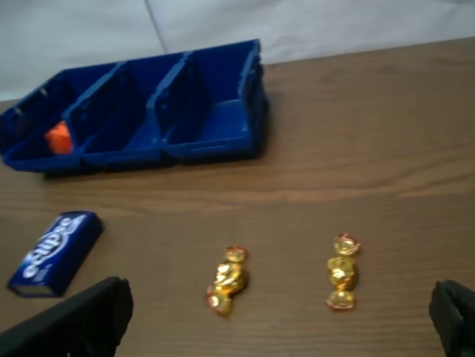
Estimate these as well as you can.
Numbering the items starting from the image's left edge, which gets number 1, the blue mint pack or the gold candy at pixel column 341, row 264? The blue mint pack.
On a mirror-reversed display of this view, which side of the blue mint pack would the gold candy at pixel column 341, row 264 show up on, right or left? Left.
